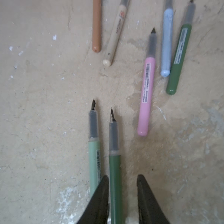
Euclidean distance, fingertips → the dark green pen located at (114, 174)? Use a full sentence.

Distance from the claw tips to the dark green pen located at (114, 174) is estimated at 24mm.

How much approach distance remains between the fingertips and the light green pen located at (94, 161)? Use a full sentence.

Along the tool axis, the light green pen located at (94, 161) sits beyond the tool tip by 27mm.

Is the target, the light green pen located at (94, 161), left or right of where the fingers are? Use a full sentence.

Relative to the gripper, the light green pen located at (94, 161) is on the left.

